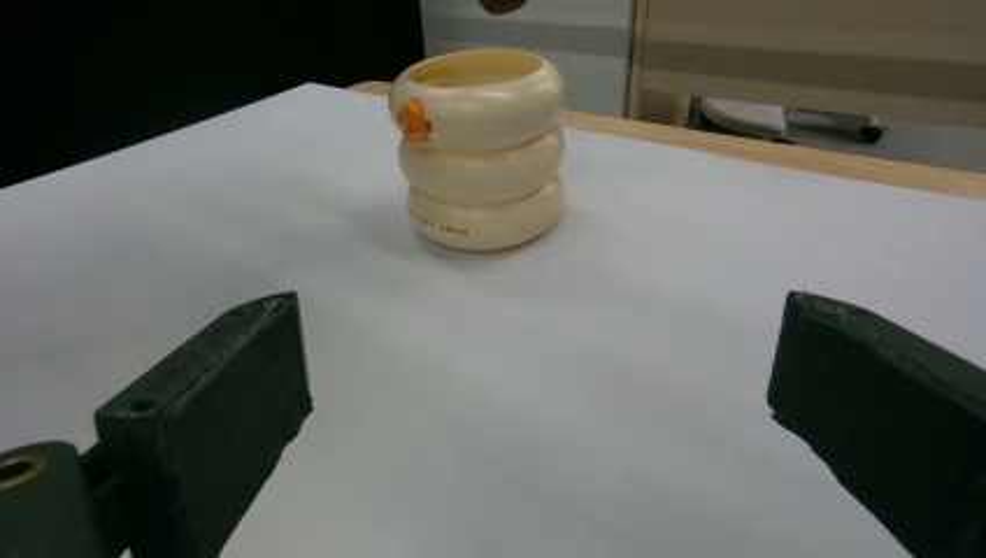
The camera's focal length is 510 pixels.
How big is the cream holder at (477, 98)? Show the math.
Actual size ~ 12.6 cm
Edge pixels: (476, 52), (476, 249)
Size in the image = 249 - 52 = 197 px
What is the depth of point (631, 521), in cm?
17.5
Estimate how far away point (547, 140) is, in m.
0.29
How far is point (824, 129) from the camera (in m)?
1.82
